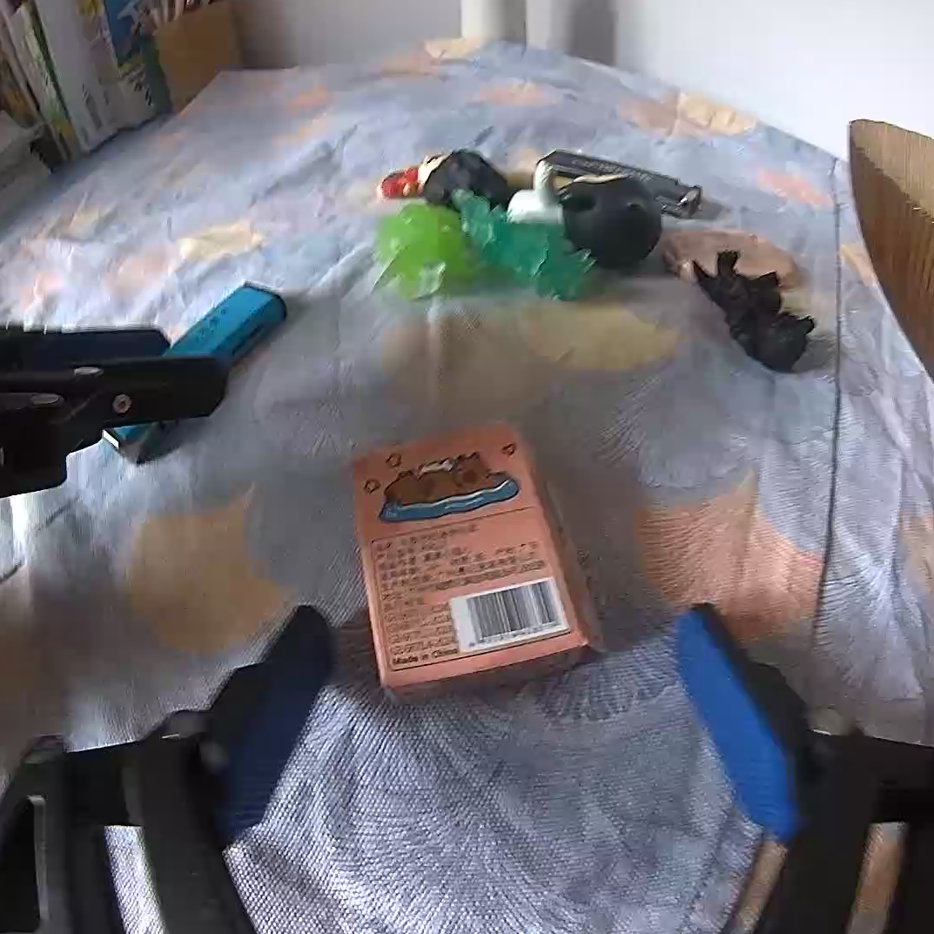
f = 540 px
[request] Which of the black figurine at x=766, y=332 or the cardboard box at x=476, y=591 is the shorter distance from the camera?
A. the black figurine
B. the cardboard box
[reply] B. the cardboard box
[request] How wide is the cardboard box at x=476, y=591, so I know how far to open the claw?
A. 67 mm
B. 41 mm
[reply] B. 41 mm
